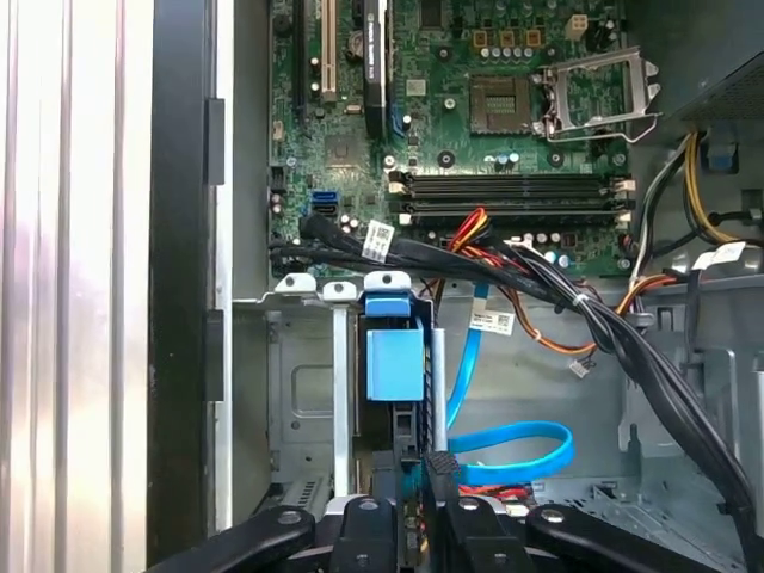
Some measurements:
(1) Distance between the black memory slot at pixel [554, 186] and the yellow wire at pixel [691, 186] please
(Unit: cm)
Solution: 8.4cm
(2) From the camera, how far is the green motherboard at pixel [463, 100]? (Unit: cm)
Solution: 32.7cm
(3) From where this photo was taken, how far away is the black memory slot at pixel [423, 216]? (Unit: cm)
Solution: 29.7cm
